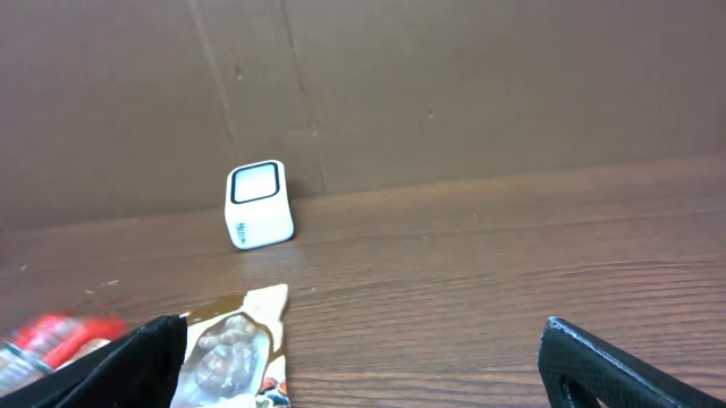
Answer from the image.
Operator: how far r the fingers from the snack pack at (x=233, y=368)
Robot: 25.9 centimetres
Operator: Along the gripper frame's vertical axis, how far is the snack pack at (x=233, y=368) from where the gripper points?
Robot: down by 18.3 centimetres
